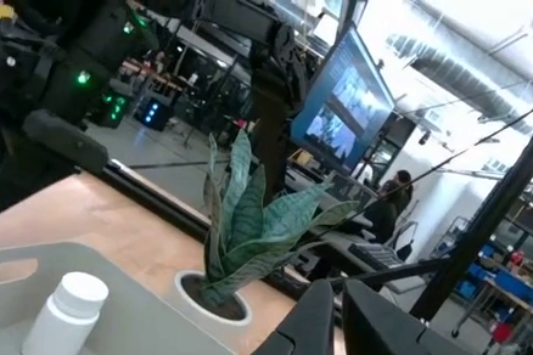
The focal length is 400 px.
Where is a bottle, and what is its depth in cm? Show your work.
Position in the image: (68, 315)
Opposite edges: (42, 309), (88, 334)
Span in the image = √((88 - 42)² + (334 - 309)²) = 52 px
True span ≈ 3.8 cm
Depth = focal length × true span / span in the image = 400 × 3.8 / 52 = 29.2 cm
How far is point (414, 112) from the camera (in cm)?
449.4
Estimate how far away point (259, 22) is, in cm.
46.2
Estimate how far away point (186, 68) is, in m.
4.832
